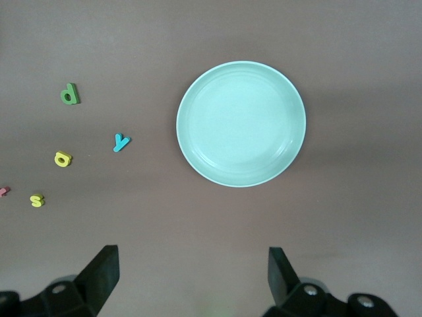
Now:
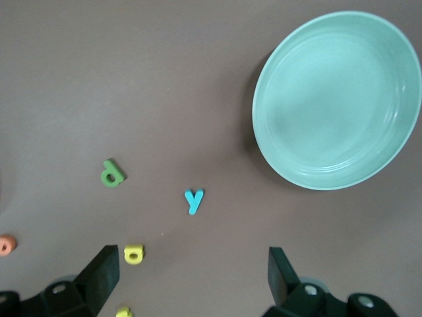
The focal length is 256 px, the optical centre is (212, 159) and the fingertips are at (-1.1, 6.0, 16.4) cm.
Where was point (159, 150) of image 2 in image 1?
[111, 96]
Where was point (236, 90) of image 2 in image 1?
[179, 82]
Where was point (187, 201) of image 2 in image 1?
[115, 140]
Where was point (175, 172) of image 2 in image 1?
[115, 116]
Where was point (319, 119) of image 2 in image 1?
[229, 132]
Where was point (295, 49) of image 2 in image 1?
[231, 75]
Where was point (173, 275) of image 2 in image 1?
[85, 187]
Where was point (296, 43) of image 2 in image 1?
[232, 70]
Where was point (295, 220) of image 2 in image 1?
[188, 193]
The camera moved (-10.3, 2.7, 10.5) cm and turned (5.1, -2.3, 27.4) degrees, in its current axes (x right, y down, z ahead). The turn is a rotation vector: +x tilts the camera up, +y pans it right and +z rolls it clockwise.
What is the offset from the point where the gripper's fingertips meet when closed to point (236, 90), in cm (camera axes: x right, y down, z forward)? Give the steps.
In image 1: (179, 82)
Lens distortion: small
With the camera's turn undone = (179, 82) rotated by (-5.1, 2.3, -27.4) degrees = (164, 126)
Disparity in x = 164 - 236 = -72 px
Pixels from centre = 164 - 212 = -48 px
Depth = (focal length * move right - pixels from centre * move ahead) / disparity = (256 * (-10.3) - (-48) * 10.5) / (-72) = (-2636.8 - (-504)) / (-72) = -2132.8 / (-72) = 29.6 cm
Right of the camera = (x - centre x) * depth / focal length = (236 - 212) * 29.6 / 256 = 2.8 cm
Down from the camera = (y - centre y) * depth / focal length = (90 - 159) * 29.6 / 256 = -8.0 cm
Offset = (right, down, depth) - fingertips = (2.8, -8.0, 29.6) - (-1.1, 6.0, 16.4) = (3.9, -14.0, 13.2) cm
Is that point where the fingertips would close? no
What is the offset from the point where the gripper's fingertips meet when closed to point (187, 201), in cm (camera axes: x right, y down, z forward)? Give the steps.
In image 1: (115, 140)
Lens distortion: small
With the camera's turn undone = (115, 140) rotated by (-5.1, 2.3, -27.4) degrees = (133, 206)
Disparity in x = 133 - 187 = -54 px
Pixels from centre = 133 - 212 = -79 px
Depth = (focal length * move right - pixels from centre * move ahead) / disparity = (256 * (-10.3) - (-79) * 10.5) / (-54) = (-2636.8 - (-829.5)) / (-54) = -1807.3 / (-54) = 33.5 cm
Right of the camera = (x - centre x) * depth / focal length = (187 - 212) * 33.5 / 256 = -3.3 cm
Down from the camera = (y - centre y) * depth / focal length = (201 - 159) * 33.5 / 256 = 5.5 cm
Offset = (right, down, depth) - fingertips = (-3.3, 5.5, 33.5) - (-1.1, 6.0, 16.4) = (-2.2, -0.5, 17.1) cm
Is that point where the fingertips would close? no
